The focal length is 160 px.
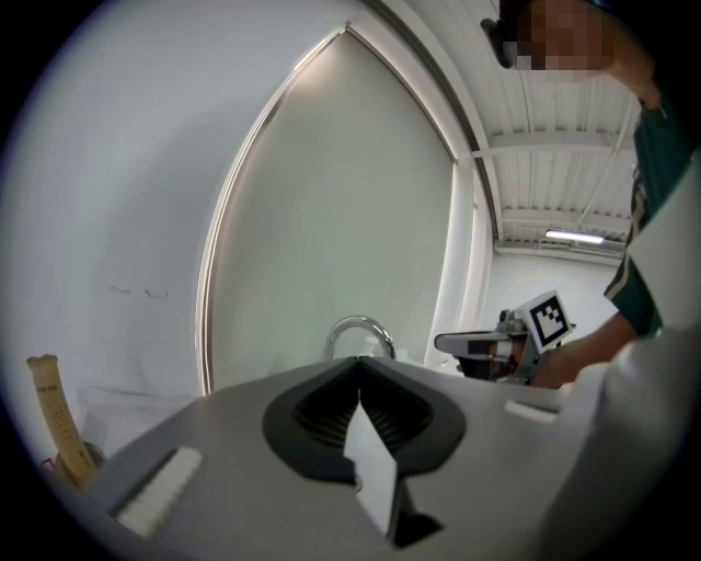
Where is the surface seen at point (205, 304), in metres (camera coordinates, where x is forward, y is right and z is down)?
(0.317, -0.352, 0.061)

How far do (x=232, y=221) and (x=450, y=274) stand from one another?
1561 millimetres

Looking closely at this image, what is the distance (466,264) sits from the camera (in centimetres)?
131.2

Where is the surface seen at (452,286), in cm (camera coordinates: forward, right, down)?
(133.5, 89.3, 6.9)

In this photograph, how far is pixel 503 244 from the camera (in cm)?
302.5

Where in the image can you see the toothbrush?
(49, 422)

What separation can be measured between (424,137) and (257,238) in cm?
135.9

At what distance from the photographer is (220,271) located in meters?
0.345

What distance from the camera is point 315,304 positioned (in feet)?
1.783

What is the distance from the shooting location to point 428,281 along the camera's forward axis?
116.7 centimetres

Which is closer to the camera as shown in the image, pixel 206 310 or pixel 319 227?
pixel 206 310

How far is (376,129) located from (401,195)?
14.02 inches

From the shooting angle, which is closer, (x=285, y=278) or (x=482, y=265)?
(x=285, y=278)

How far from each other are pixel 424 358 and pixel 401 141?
5.546ft

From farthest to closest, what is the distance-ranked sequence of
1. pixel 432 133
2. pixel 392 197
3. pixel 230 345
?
pixel 432 133
pixel 392 197
pixel 230 345

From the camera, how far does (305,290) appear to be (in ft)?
1.678

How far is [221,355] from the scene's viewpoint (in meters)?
0.354

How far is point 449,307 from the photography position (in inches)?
52.29

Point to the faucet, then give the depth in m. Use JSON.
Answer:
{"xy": [356, 321], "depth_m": 0.306}
